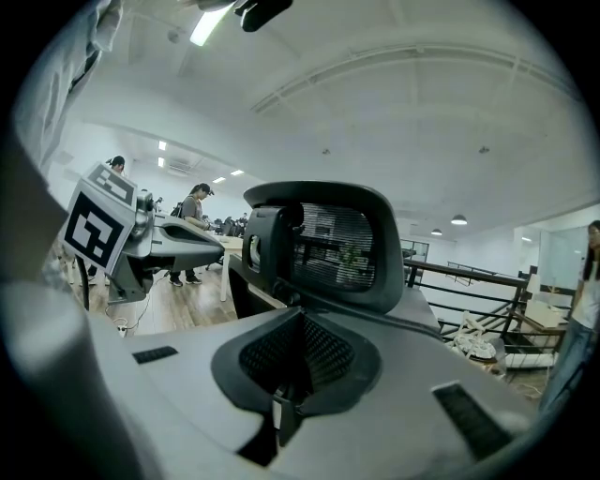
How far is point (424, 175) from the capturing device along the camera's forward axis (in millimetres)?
2748

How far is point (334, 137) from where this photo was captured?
2.681m

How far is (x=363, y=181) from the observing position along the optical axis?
392.2cm

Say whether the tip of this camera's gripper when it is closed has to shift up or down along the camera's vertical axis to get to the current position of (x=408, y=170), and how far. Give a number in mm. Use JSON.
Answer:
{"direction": "up", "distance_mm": 1738}

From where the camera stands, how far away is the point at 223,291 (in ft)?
5.503

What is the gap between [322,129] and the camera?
2.545m

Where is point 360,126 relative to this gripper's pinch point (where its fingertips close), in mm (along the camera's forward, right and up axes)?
(2164, 1189, 2264)

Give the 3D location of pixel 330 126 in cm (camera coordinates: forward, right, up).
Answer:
(242.6, 59.8, 226.7)

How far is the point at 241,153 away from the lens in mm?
2503

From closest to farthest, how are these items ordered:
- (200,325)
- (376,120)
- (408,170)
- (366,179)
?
(200,325), (376,120), (408,170), (366,179)

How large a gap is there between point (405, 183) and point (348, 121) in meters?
2.443

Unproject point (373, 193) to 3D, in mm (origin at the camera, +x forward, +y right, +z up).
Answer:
(146, 82, 49)

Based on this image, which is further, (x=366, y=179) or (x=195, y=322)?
(x=366, y=179)

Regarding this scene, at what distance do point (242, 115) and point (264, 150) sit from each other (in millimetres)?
871

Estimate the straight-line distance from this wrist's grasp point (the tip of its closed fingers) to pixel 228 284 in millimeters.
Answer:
2578

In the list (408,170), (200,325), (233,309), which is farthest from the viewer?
(408,170)

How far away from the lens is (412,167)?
272.7cm

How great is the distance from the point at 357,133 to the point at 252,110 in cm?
216.6

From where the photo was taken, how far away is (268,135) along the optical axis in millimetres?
2613

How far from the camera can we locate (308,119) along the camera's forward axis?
2341 millimetres

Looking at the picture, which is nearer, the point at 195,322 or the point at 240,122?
the point at 195,322

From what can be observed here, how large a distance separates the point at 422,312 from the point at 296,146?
12.095 feet

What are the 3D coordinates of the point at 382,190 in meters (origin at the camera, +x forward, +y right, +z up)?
(4.053, 2.590, 1.474)

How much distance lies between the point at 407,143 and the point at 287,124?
2544 millimetres

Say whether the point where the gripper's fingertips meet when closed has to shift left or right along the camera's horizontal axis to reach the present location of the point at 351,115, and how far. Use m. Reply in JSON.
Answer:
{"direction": "right", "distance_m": 0.951}

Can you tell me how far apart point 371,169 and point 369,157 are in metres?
0.447

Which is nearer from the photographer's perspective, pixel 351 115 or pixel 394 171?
pixel 351 115
